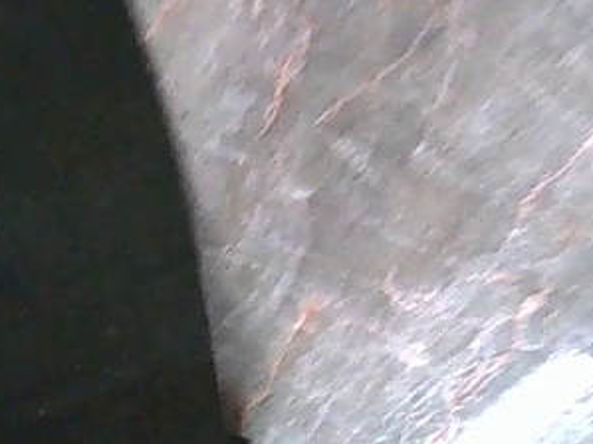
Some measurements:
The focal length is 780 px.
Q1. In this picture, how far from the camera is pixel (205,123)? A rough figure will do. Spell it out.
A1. Fifteen centimetres

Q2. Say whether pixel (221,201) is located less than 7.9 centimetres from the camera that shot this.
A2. No

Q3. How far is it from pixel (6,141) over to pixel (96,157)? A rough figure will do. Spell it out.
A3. Two centimetres

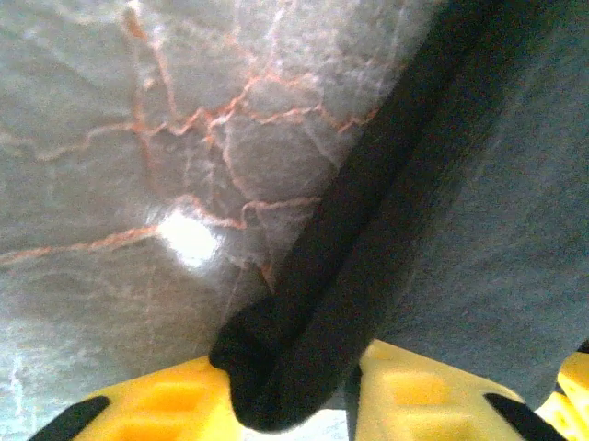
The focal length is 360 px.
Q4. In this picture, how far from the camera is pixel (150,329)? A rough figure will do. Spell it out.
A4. Seven centimetres

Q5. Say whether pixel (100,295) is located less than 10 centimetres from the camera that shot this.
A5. Yes

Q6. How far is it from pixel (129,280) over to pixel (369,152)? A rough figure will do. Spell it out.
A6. Five centimetres

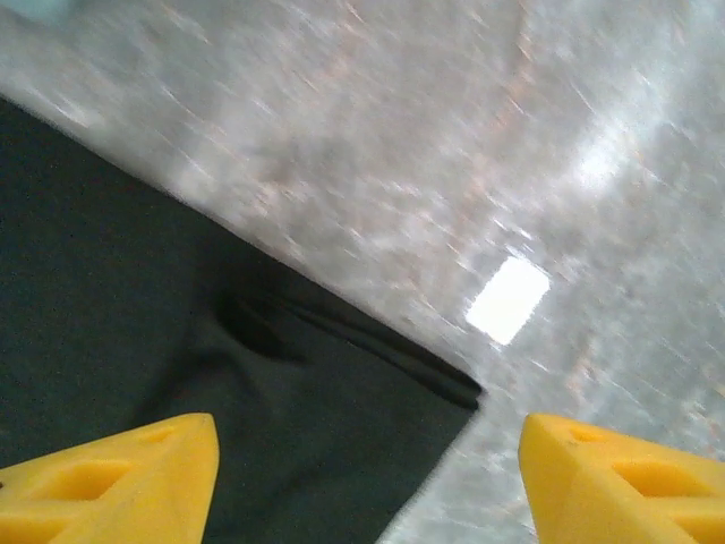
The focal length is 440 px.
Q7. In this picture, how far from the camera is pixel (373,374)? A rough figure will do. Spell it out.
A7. Seventeen centimetres

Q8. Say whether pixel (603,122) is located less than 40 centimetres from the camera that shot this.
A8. Yes

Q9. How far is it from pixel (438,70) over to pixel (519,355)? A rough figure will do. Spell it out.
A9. Eleven centimetres

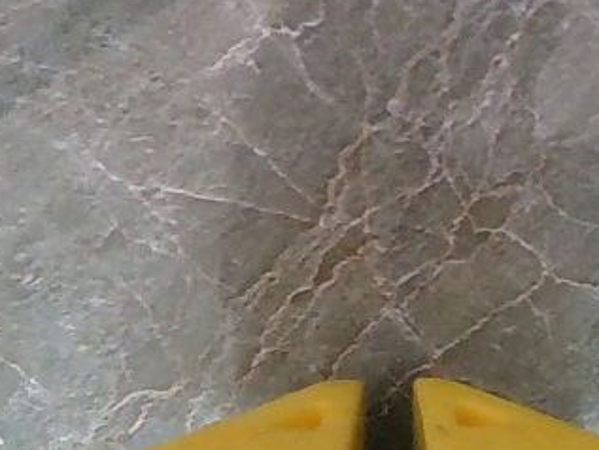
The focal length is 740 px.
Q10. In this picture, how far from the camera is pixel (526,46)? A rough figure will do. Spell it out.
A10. Eight centimetres

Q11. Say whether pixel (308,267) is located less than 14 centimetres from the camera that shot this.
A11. Yes

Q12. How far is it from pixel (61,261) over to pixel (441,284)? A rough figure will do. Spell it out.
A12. Five centimetres

